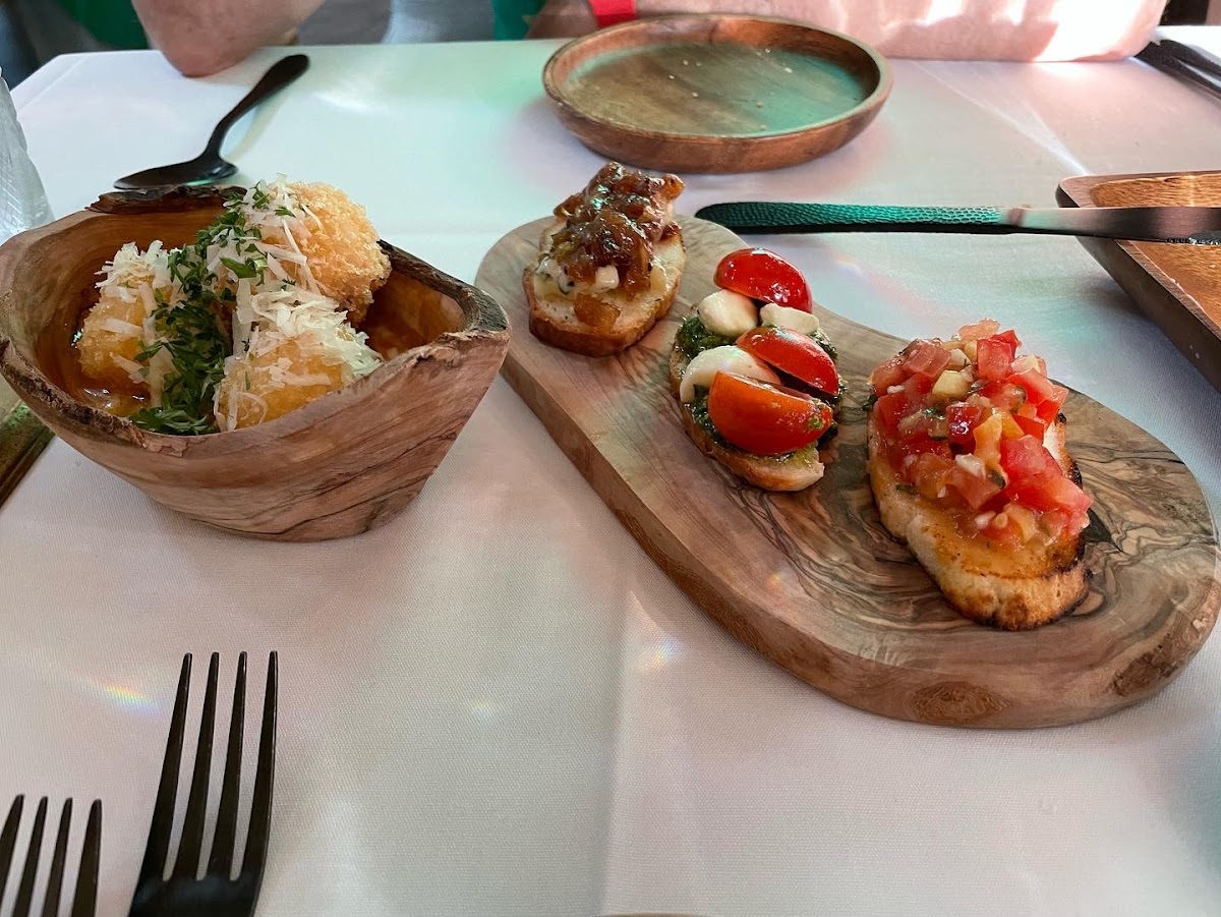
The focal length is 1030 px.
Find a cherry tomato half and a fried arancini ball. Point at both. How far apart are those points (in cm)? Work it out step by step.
Cherry tomato half: at (764, 415), depth ≈ 31.4 cm
Fried arancini ball: at (289, 358), depth ≈ 28.8 cm
Difference across the image ≈ 13.7 cm
Depth difference = 31.4 - 28.8 = 2.6 cm
Total distance = √(difference across the image² + depth difference²) = √(13.7² + 2.6²) = 13.9 cm
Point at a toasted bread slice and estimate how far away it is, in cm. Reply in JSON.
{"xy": [978, 563], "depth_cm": 28.8}
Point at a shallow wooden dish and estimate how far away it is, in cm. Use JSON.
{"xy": [715, 93], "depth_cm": 52.5}
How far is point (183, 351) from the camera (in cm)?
31.1
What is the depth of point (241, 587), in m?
0.305
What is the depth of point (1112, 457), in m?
0.328
